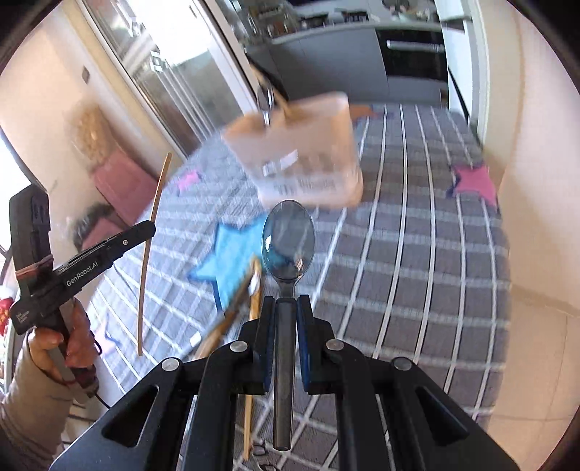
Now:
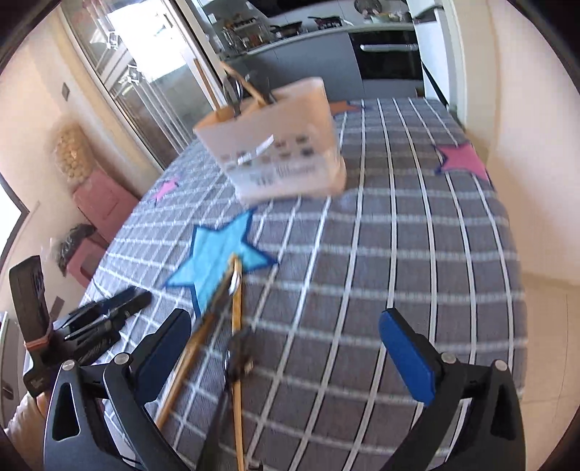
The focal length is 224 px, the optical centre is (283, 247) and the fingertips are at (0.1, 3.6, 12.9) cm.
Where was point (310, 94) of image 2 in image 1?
[335, 115]
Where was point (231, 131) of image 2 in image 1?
[257, 143]
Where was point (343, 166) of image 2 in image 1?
[360, 179]
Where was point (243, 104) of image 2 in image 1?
[271, 117]
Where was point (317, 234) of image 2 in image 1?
[331, 245]
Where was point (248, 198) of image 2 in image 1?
[270, 202]
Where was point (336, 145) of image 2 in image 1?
[356, 159]
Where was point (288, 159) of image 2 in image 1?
[310, 174]
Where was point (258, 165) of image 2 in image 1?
[281, 176]
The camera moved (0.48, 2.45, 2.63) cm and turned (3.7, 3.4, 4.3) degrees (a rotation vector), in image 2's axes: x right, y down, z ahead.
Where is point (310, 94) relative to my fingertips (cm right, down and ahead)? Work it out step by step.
In image 1: (335, 115)
Lens distortion: too large to triangulate
Estimated depth ≈ 16.7 cm
Right of the camera ≈ 2.4 cm
Down from the camera ≈ -13.9 cm
From the fingertips = (right, down, depth) − fingertips = (2.4, -13.9, 16.7) − (0.1, 3.6, 12.9) = (2.3, -17.5, 3.8) cm
Between the fingers? no
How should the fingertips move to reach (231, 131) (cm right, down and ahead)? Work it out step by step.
In image 1: (257, 143)
Lens distortion: too large to triangulate
Estimated depth ≈ 21.0 cm
Right of the camera ≈ -5.6 cm
Down from the camera ≈ -12.4 cm
From the fingertips = (right, down, depth) − fingertips = (-5.6, -12.4, 21.0) − (0.1, 3.6, 12.9) = (-5.7, -16.0, 8.1) cm
Between the fingers? no
